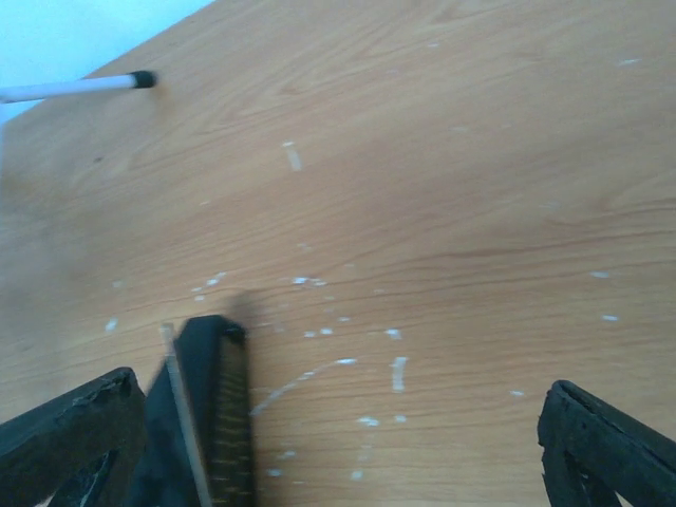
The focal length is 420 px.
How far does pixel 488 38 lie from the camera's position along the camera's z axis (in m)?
0.301

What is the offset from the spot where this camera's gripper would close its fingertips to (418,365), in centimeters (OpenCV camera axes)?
(4.5, 3.4, 14.3)

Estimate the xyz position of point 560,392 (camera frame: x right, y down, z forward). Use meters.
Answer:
(0.047, 0.030, 0.087)

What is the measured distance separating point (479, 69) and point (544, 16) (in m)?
0.056

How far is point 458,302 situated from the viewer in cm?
24.2

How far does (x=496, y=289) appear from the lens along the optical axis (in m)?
0.235

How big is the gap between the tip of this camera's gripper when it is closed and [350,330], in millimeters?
170

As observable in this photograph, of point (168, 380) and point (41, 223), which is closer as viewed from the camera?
point (168, 380)

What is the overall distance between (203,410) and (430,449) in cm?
12.6

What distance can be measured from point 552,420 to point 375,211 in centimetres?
21.1

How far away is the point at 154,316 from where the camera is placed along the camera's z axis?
0.344 meters

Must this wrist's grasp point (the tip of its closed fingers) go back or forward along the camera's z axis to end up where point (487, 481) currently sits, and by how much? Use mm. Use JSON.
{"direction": "forward", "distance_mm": 108}

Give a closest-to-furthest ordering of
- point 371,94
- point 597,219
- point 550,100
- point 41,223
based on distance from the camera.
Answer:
point 597,219
point 550,100
point 371,94
point 41,223

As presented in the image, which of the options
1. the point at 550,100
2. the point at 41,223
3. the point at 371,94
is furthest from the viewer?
the point at 41,223

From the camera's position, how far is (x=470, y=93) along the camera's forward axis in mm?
291

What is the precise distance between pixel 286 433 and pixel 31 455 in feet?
0.698

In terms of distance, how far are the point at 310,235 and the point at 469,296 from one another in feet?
0.404

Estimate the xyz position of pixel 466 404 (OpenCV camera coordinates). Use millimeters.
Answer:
(69, 82, 221)

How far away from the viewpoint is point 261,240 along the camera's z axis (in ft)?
1.064

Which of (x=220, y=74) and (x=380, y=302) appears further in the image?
(x=220, y=74)

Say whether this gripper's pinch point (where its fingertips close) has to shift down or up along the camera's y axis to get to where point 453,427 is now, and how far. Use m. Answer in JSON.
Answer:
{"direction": "down", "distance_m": 0.061}

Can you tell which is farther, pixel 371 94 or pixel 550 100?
pixel 371 94

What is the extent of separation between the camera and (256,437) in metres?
0.266

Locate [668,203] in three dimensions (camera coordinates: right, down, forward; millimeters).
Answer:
(173, -25, 214)

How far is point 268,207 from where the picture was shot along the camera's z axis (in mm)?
333

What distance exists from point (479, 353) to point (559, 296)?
5.3 cm

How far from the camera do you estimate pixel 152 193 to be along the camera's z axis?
0.407 meters
